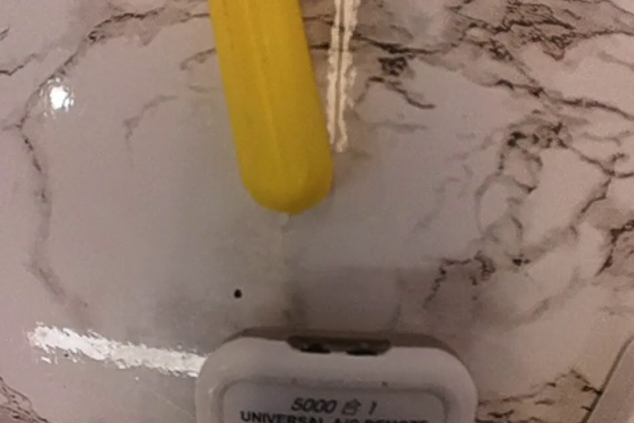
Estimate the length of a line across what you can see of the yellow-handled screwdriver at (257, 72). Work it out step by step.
Actual size ≈ 1.6 cm
Edge pixels: (222, 80), (312, 62)
Apparent size = √((312 − 222)² + (80 − 62)²) = 92 px
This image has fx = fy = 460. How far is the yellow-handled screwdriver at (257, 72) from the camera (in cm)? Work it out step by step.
Depth = focal length × actual size / apparent size = 460 × 1.6 / 92 = 8.0 cm
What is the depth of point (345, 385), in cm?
6.9
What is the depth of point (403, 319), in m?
0.094
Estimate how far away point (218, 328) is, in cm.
9.8
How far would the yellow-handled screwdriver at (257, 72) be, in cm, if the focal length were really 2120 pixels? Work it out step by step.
Depth = focal length × actual size / apparent size = 2120 × 1.6 / 92 = 36.9 cm
